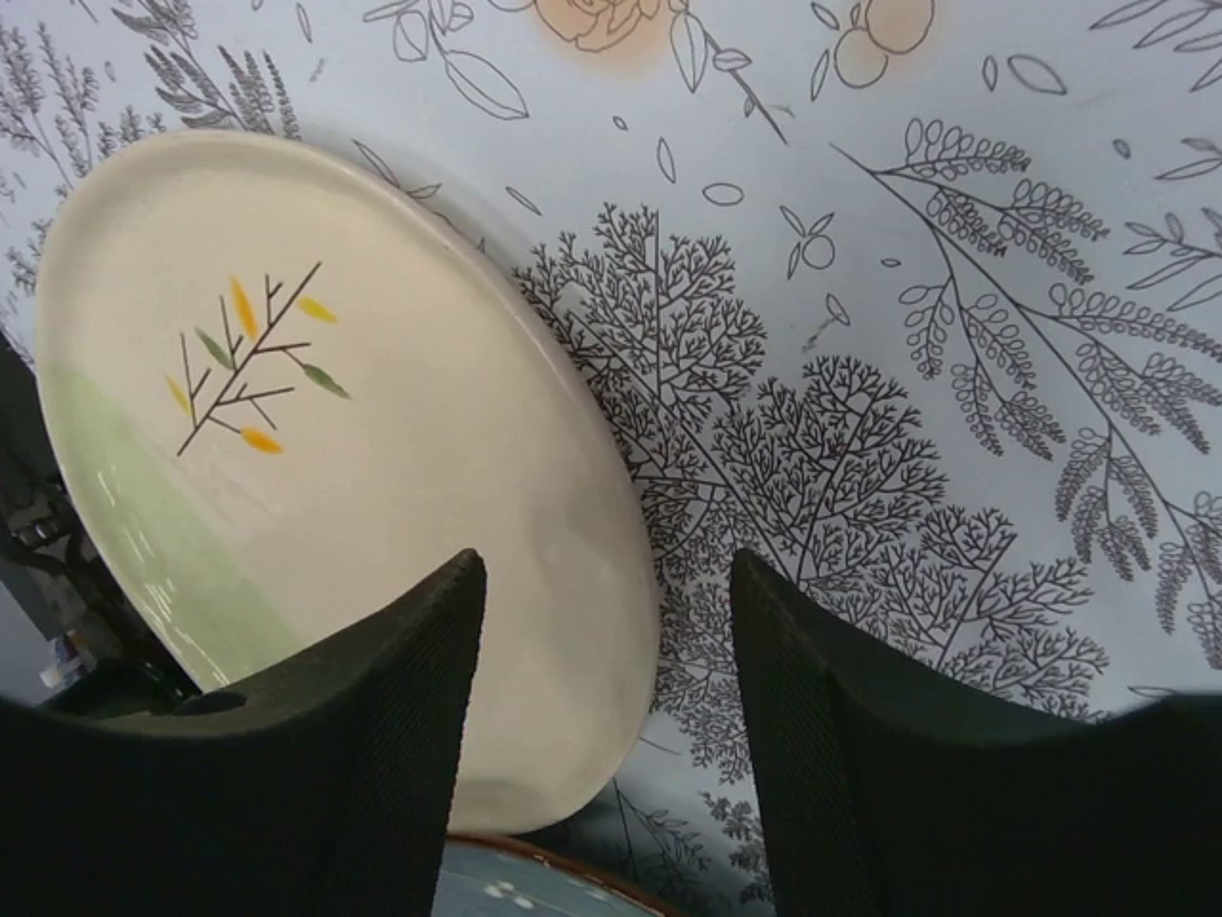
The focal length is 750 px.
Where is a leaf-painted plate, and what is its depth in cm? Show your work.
Pixel: (302, 400)
Edges: (100, 166), (598, 790)
Size in pixels = √((598 - 100)² + (790 - 166)²) = 798 px
Physical size ≈ 20.3 cm
Distance = focal length × physical size / size in pixels = 750 × 20.3 / 798 = 19.1 cm
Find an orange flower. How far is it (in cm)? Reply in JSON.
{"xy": [600, 33], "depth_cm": 13.2}
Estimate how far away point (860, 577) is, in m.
0.15
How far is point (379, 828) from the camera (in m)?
0.08
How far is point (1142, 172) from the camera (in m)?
0.11
